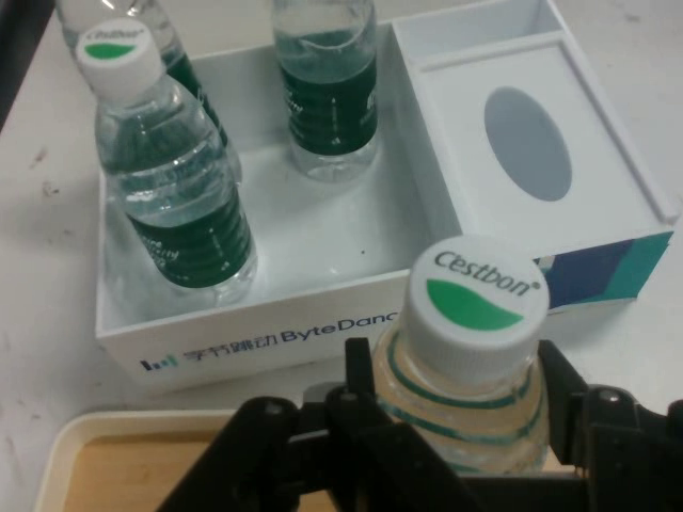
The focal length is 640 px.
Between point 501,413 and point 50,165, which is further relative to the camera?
point 50,165

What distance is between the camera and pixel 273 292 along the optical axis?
1.368ft

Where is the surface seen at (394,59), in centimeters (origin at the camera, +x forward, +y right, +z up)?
(44.5, 3.6, 13.5)

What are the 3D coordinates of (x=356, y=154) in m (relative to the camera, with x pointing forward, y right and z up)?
(0.441, 0.010, 0.069)

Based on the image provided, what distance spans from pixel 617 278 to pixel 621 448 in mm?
284

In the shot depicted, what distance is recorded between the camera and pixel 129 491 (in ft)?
1.16

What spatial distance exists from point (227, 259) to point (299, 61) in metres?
0.12

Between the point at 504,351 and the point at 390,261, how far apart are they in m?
0.28

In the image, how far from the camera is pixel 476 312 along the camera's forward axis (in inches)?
5.64

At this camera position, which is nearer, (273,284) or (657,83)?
(273,284)

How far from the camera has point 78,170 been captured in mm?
493

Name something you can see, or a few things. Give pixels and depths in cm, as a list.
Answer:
- bottle [474, 352]: 13.9 cm
- box [267, 336]: 35.3 cm
- tray [96, 453]: 36.7 cm

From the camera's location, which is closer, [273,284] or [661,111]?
[273,284]

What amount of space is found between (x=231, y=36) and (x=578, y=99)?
31.5 centimetres

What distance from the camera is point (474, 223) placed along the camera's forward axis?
0.35m

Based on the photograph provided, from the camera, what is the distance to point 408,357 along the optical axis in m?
0.16

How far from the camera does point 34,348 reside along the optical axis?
0.41 metres

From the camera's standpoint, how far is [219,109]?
1.518ft
